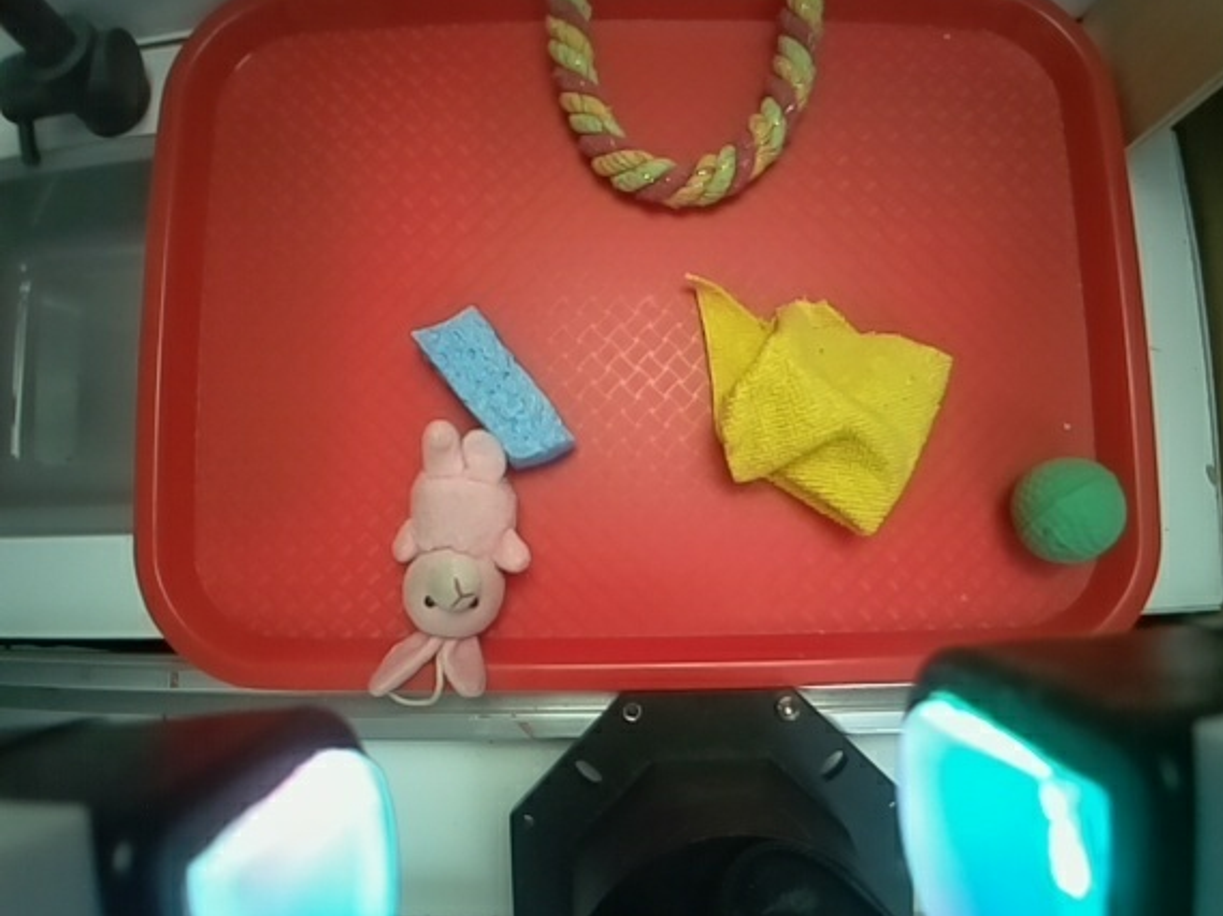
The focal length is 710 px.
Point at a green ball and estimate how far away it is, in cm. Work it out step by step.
Pixel: (1067, 512)
Opposite edges: (1011, 511), (1127, 511)
Span in pixels = 1127 − 1011 = 116 px
Physical span ≈ 4.5 cm
Depth = focal length × physical span ÷ span in pixels = 710 × 4.5 ÷ 116 = 27.5 cm
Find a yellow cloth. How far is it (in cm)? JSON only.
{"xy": [828, 411], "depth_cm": 24.3}
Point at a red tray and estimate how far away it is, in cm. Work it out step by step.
Pixel: (194, 235)
Opposite edges: (142, 334), (1142, 334)
Span in pixels = 1142 − 142 = 1000 px
Physical span ≈ 40.6 cm
Depth = focal length × physical span ÷ span in pixels = 710 × 40.6 ÷ 1000 = 28.8 cm
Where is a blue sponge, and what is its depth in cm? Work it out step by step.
Pixel: (493, 385)
Opposite edges: (443, 322), (554, 462)
Span in pixels = √((554 − 443)² + (462 − 322)²) = 179 px
Physical span ≈ 6.7 cm
Depth = focal length × physical span ÷ span in pixels = 710 × 6.7 ÷ 179 = 26.6 cm
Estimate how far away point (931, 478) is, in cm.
28.7
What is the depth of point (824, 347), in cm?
25.2
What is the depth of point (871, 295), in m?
0.291
